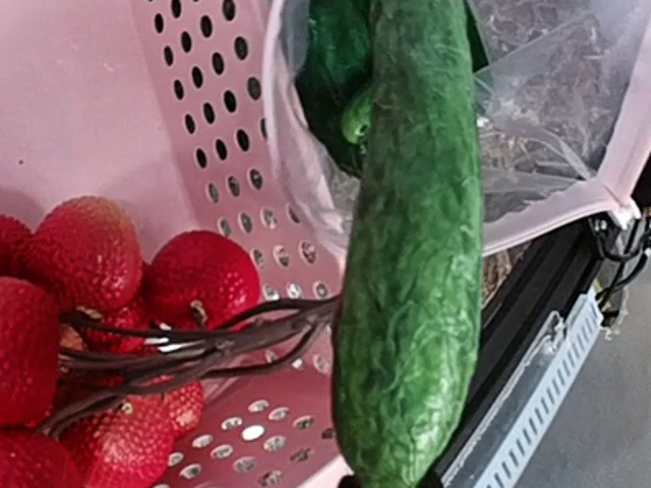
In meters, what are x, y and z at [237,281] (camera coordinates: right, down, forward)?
(-0.028, 0.012, 0.179)

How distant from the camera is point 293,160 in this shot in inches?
7.25

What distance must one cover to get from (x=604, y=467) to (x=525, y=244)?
25.1 centimetres

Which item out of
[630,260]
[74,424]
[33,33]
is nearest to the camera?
[74,424]

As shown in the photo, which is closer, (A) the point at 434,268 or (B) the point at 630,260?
(A) the point at 434,268

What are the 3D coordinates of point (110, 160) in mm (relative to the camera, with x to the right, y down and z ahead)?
(-88, -33, 218)

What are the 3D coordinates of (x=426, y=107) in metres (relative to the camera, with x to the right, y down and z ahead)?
(0.021, -0.028, 0.111)

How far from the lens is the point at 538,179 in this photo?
183mm

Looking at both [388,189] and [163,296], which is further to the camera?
[163,296]

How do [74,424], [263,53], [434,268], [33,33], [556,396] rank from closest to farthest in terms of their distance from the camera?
1. [434,268]
2. [74,424]
3. [263,53]
4. [33,33]
5. [556,396]

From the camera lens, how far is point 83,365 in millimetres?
138

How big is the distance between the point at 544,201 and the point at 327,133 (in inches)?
3.00

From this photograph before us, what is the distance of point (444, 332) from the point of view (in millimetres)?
92

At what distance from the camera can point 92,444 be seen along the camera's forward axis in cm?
14.6

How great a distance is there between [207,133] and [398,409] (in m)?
0.154

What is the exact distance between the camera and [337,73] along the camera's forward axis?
17.9 centimetres

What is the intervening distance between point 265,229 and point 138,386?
3.24 inches

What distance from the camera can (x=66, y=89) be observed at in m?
0.206

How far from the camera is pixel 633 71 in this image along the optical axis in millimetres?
142

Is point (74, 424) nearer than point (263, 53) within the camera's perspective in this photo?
Yes

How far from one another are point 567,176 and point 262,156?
4.17 inches

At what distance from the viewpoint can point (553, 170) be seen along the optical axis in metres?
0.181

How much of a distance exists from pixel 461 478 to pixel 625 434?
0.908ft
